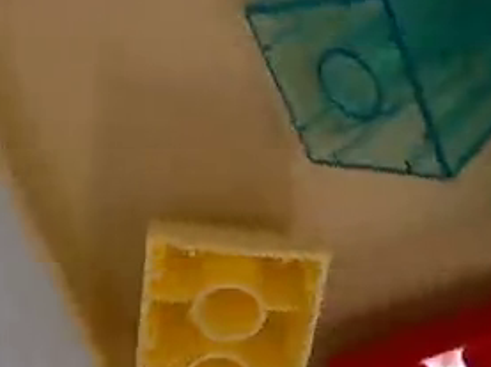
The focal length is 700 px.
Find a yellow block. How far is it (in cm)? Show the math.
Position in the image: (233, 298)
Endpoints: (141, 329), (310, 343)
Size in the image = √((310 - 141)² + (343 - 329)²) = 170 px
Actual size ≈ 3.2 cm
Distance from the camera = focal length × actual size / size in the image = 700 × 3.2 / 170 = 13.2 cm
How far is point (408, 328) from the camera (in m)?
0.15
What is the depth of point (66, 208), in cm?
14.3
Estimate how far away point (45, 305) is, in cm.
16.1
